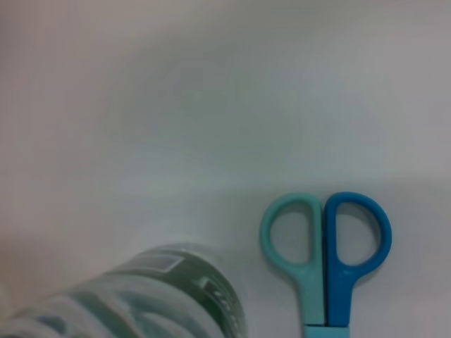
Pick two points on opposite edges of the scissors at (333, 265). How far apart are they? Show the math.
Actual span ≈ 4.3 cm
Edges: (273, 265), (380, 265)
Span in the image = 380 - 273 = 107 px
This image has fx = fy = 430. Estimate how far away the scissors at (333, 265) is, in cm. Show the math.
Distance from the camera = focal length · actual span / span in the image = 430 · 4.3 / 107 = 17.3 cm
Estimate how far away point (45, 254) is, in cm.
19.8
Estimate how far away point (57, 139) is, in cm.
20.0
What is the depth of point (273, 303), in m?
0.186
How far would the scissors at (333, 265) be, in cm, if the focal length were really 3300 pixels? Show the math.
Distance from the camera = focal length · actual span / span in the image = 3300 · 4.3 / 107 = 132.6 cm
